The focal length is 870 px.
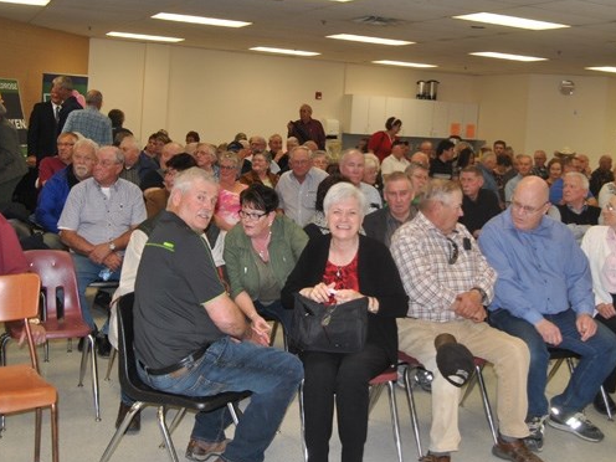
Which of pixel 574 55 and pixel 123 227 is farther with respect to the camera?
pixel 574 55

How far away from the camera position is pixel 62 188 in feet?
19.9

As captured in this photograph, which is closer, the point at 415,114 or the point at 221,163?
the point at 221,163

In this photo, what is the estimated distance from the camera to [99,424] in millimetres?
4399

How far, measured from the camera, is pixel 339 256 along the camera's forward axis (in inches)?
155

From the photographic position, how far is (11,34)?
12208mm

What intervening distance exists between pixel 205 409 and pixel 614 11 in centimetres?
641

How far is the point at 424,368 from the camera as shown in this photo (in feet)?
13.4

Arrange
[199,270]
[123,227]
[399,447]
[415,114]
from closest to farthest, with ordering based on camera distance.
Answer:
[199,270] → [399,447] → [123,227] → [415,114]

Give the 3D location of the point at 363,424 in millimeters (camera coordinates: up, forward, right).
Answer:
(-797, 3598, 228)

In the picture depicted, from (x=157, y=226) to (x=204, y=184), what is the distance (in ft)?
0.90

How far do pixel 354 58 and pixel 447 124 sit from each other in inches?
121

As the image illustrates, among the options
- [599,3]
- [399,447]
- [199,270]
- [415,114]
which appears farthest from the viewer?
[415,114]

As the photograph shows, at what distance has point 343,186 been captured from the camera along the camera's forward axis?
3.92m

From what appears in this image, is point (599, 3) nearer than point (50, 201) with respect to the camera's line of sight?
No

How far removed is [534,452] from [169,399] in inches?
76.1

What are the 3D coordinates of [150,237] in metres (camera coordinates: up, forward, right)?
(-0.03, 3.44, -0.61)

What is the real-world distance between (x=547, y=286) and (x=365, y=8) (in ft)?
17.0

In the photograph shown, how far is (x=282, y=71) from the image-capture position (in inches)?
641

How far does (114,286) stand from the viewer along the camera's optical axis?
5.48 meters

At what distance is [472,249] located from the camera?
4403 mm

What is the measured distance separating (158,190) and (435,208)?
8.34 ft

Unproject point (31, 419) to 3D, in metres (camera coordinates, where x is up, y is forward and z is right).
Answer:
(-0.94, 4.40, -1.37)
